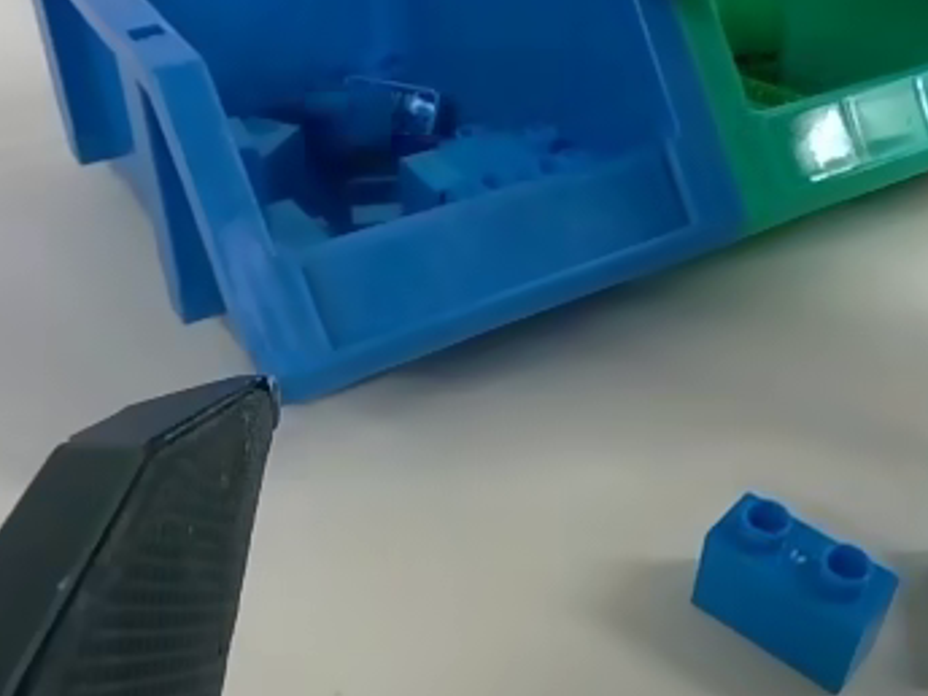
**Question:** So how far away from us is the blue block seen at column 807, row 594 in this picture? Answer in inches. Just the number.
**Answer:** 7.1

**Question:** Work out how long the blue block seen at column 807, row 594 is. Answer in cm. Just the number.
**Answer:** 3.2

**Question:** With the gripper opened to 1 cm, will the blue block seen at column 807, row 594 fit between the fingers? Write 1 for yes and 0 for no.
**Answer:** 0

